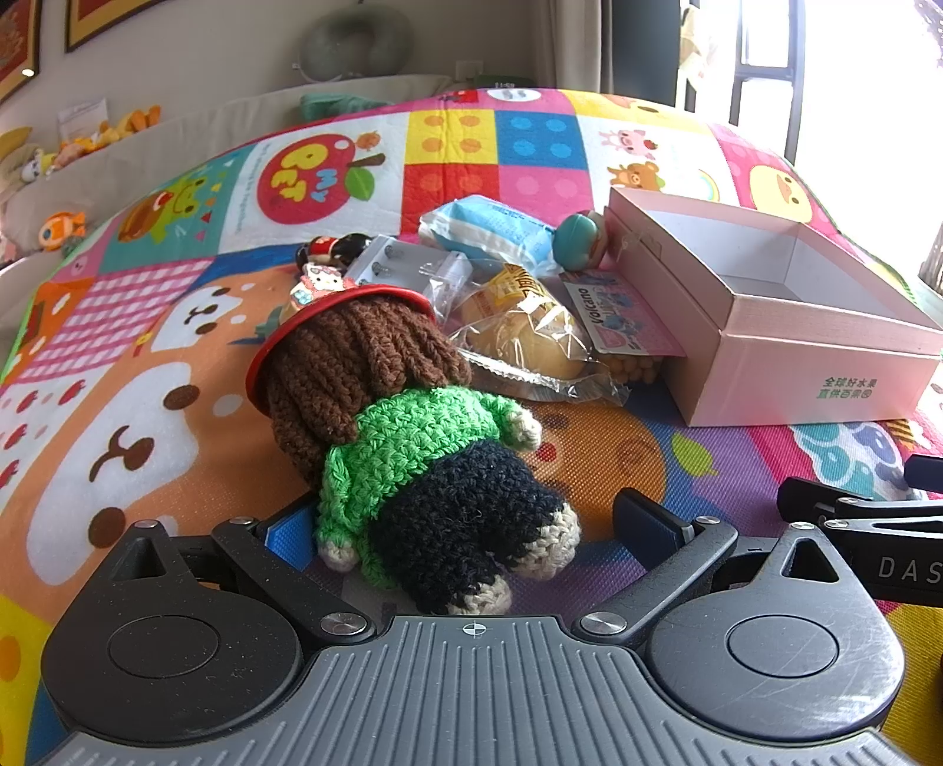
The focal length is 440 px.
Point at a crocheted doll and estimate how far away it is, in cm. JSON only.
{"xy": [412, 435], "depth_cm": 11.9}
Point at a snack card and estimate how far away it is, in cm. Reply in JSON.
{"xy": [624, 311], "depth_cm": 22.6}
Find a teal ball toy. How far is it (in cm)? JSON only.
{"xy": [580, 241], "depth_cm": 26.5}
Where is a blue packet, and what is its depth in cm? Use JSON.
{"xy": [488, 229], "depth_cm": 24.1}
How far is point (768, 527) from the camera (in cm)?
14.1
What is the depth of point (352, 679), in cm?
4.8
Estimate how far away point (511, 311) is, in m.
0.193
